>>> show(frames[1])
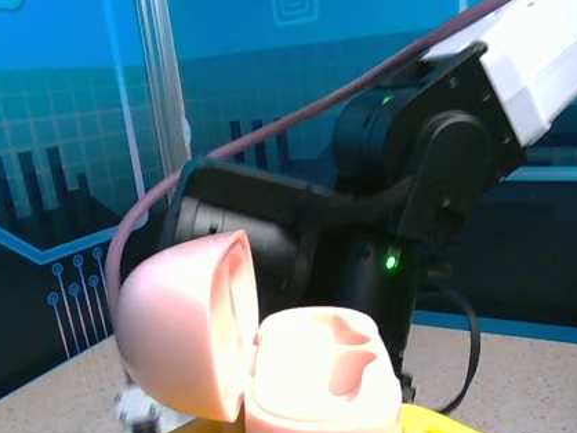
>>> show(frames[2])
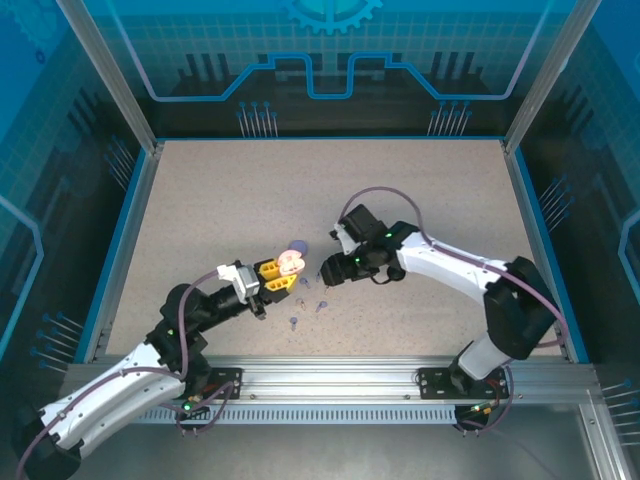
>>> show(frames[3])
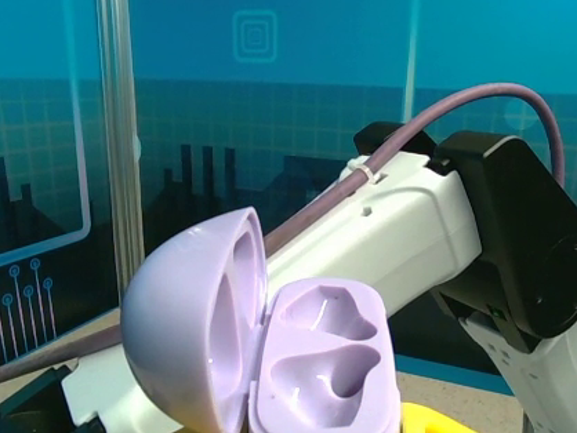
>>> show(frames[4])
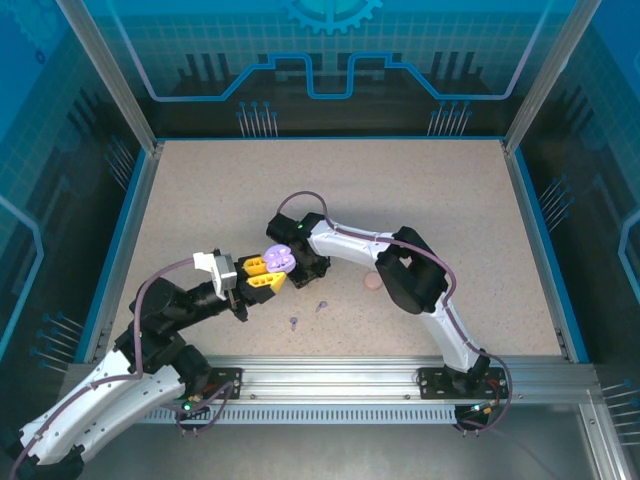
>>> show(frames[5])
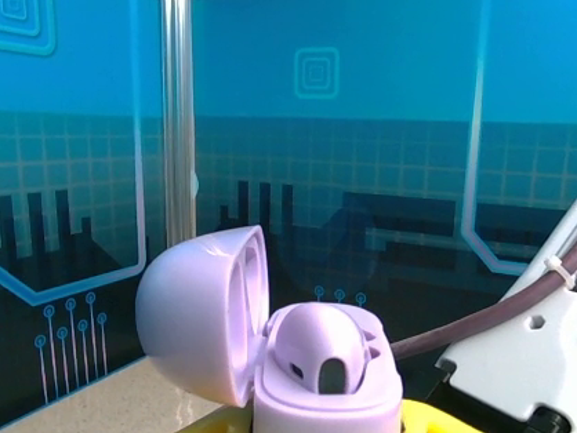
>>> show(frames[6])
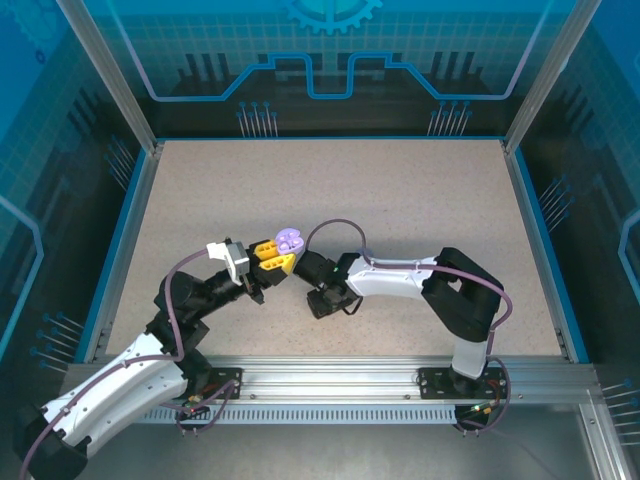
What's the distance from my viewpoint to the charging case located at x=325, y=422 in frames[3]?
6.9 centimeters.

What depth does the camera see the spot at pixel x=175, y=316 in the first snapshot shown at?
6.3 centimeters.

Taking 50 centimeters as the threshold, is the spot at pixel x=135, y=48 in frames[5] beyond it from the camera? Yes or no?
Yes.

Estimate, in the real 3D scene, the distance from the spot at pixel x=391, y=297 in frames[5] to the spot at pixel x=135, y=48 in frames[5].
56.4 centimeters.

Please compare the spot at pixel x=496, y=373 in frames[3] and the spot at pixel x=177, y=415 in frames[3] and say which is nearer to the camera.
The spot at pixel x=177, y=415 in frames[3].

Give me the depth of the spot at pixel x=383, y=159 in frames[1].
22.0 centimeters.

